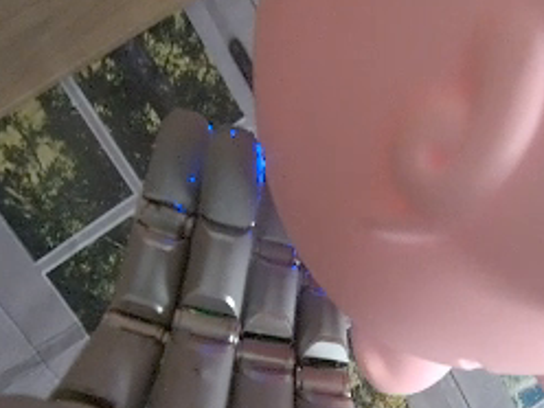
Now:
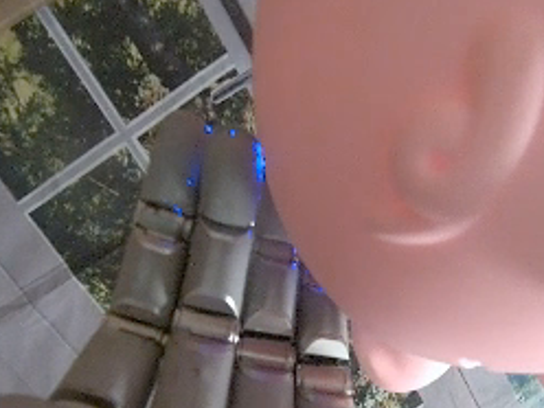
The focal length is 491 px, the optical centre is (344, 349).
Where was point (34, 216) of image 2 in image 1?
[50, 275]
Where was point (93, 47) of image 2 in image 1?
[114, 113]
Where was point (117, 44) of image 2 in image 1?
[138, 111]
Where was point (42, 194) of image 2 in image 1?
[59, 254]
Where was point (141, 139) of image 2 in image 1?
hidden
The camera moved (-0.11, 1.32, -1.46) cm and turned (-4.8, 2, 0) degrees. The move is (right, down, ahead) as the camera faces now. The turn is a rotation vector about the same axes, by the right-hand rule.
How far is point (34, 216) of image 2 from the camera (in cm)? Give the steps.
Same point in image 1: (50, 275)
Lens distortion: small, but non-square pixels can throw off triangulation
Depth by eye ≈ 45.2 cm
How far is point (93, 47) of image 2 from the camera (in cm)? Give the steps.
Same point in image 1: (114, 113)
Lens distortion: small, but non-square pixels can throw off triangulation
Depth by eye ≈ 42.3 cm
